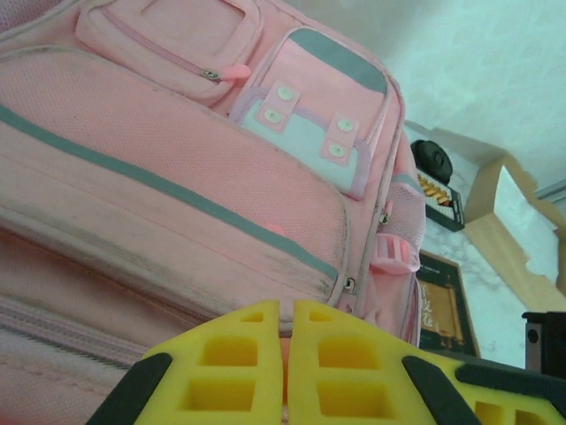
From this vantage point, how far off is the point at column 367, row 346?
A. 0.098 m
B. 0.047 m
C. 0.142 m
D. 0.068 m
D.
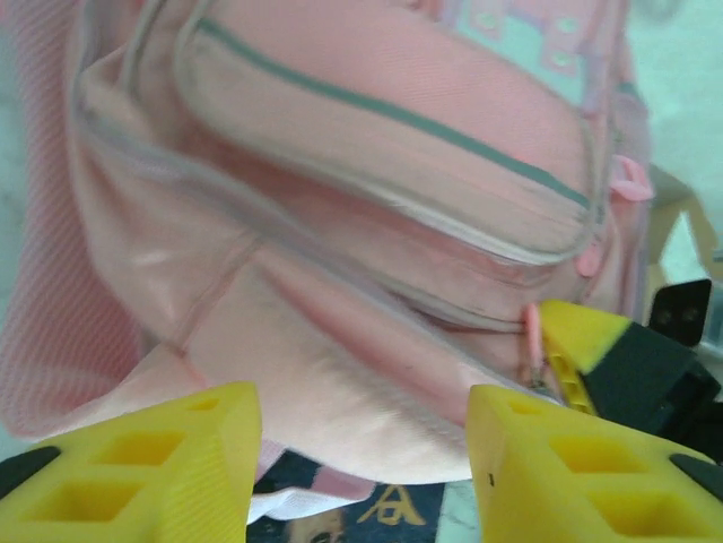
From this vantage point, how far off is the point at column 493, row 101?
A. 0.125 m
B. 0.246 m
B.
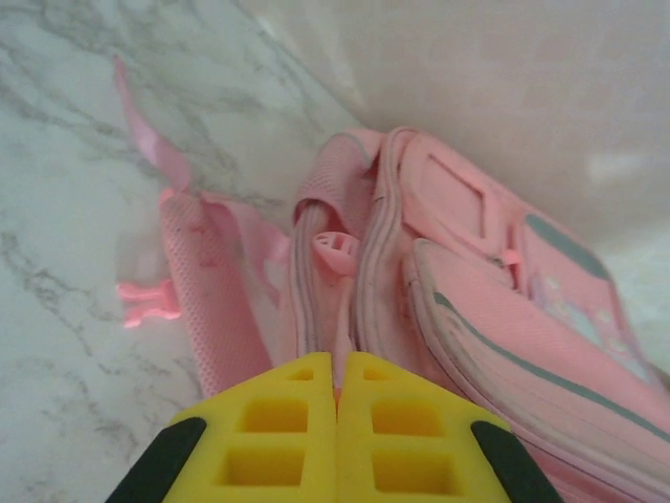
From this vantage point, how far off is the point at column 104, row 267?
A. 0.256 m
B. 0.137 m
A.
